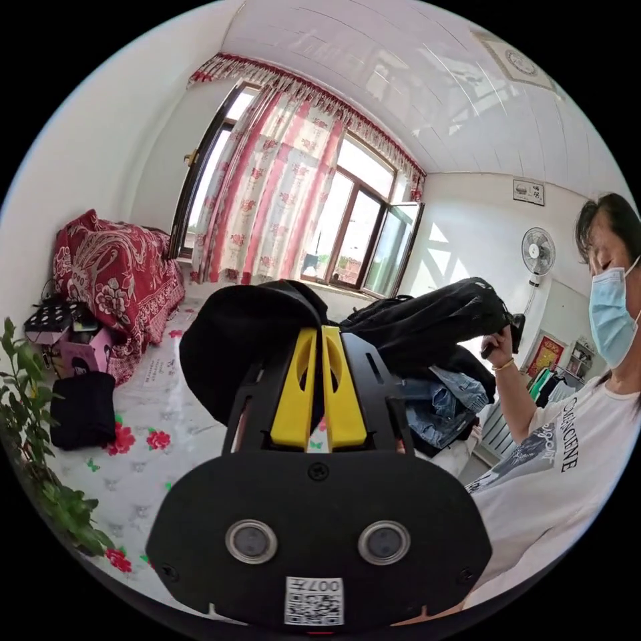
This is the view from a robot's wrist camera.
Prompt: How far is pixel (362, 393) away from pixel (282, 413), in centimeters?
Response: 3.4 centimeters

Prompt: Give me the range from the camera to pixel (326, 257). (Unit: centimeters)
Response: 243.2 centimeters

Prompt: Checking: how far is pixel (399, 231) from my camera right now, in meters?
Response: 2.801 meters

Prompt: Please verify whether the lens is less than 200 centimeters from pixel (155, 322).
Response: yep

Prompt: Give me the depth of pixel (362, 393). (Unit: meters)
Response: 0.076 meters

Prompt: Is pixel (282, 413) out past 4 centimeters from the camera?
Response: yep

